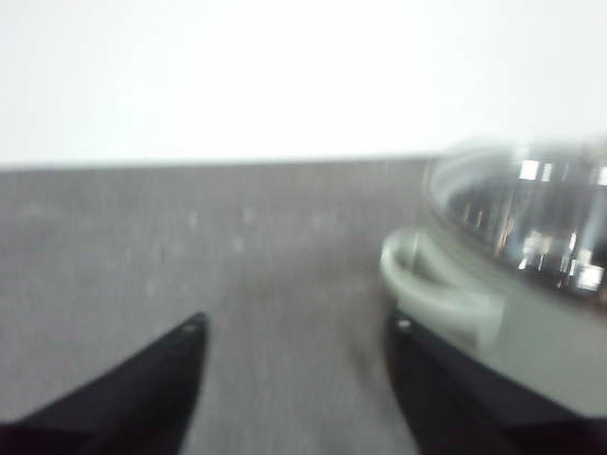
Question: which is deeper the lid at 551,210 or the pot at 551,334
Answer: the lid

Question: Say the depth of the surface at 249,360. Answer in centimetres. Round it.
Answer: about 37 centimetres

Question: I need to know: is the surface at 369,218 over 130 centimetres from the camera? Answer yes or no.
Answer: no

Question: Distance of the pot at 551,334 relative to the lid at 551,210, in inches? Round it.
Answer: about 8 inches

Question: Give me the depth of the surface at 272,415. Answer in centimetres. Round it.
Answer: about 32 centimetres

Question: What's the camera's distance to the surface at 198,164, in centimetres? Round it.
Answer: about 75 centimetres

